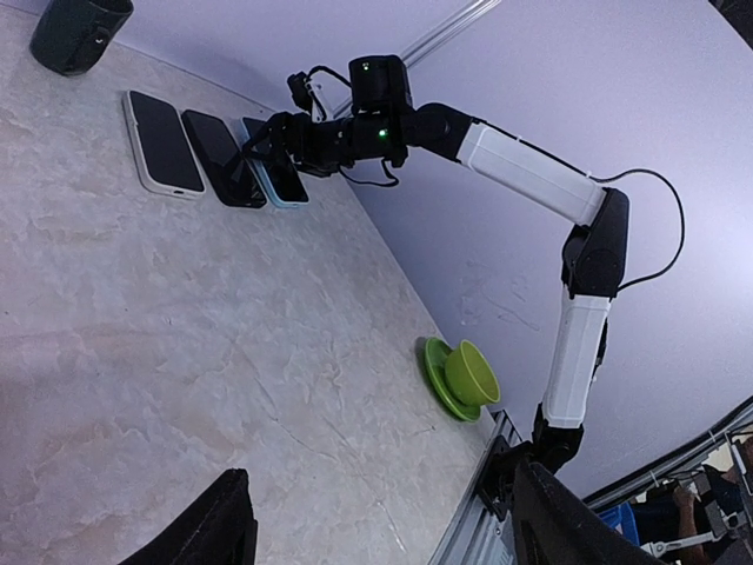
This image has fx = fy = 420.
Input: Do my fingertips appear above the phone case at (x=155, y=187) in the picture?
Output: No.
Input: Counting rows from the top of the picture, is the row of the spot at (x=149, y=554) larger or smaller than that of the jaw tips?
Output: Larger.
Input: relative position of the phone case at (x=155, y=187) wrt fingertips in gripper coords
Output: 0.204 metres to the left / 0.017 metres up / 0.282 metres forward.
